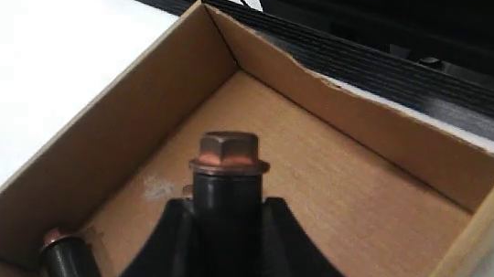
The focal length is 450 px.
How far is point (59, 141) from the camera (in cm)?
19.5
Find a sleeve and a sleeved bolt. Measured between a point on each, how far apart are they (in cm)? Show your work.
Sleeve: at (226, 270), depth ≈ 10.8 cm
Sleeved bolt: at (228, 186), depth ≈ 10.8 cm
Gap across the image ≈ 2.0 cm
Depth gap = 10.8 - 10.8 = 0.0 cm
Total distance = sqrt(gap across the image^2 + depth gap^2) = sqrt(2.0^2 + 0.0^2) = 2.0 cm
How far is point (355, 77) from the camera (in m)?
0.220
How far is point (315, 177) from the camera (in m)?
0.197
